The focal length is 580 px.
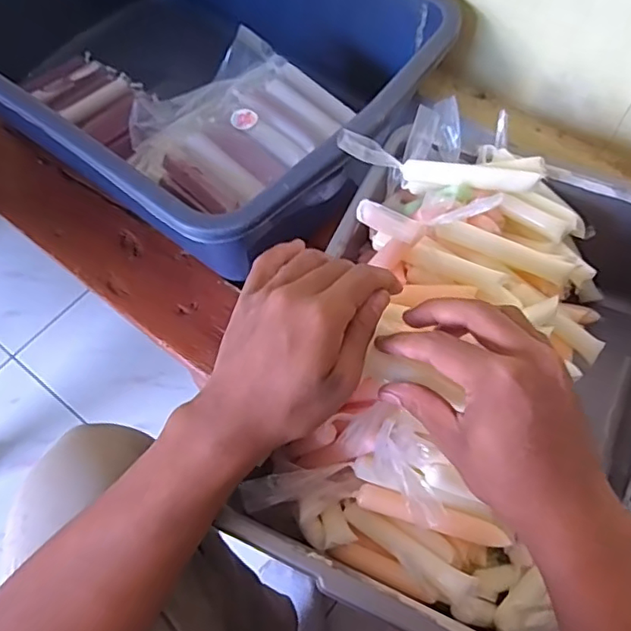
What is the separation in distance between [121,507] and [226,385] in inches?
3.57

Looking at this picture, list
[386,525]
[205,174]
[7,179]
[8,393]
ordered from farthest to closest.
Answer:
1. [8,393]
2. [7,179]
3. [205,174]
4. [386,525]

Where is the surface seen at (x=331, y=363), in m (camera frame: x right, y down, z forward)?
(0.010, 0.029, 0.336)

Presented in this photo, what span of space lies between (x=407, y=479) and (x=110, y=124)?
492mm

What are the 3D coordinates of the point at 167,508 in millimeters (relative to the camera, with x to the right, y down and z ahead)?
(-83, 110, 319)

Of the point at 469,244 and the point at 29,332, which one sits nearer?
the point at 469,244

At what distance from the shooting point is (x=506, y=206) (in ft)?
1.568

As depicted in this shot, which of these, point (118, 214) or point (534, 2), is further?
point (118, 214)

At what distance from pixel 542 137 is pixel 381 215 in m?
0.277

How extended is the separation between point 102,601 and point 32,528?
0.101 m

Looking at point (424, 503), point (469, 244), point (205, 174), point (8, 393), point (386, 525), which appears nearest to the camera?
point (424, 503)

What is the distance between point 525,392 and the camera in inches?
11.62

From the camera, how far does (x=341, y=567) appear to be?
350 mm

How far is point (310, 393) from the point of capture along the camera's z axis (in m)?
0.333

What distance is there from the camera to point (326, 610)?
701mm

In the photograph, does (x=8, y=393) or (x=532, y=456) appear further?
(x=8, y=393)

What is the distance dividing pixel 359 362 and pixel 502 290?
5.79 inches

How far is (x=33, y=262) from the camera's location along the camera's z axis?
96.9cm

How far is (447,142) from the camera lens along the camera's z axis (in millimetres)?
513

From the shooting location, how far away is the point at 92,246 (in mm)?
637

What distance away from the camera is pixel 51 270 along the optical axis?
95.9 centimetres

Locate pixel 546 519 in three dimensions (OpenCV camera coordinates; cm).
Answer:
(11.8, 10.5, 28.6)

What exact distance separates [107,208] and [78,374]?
339 mm
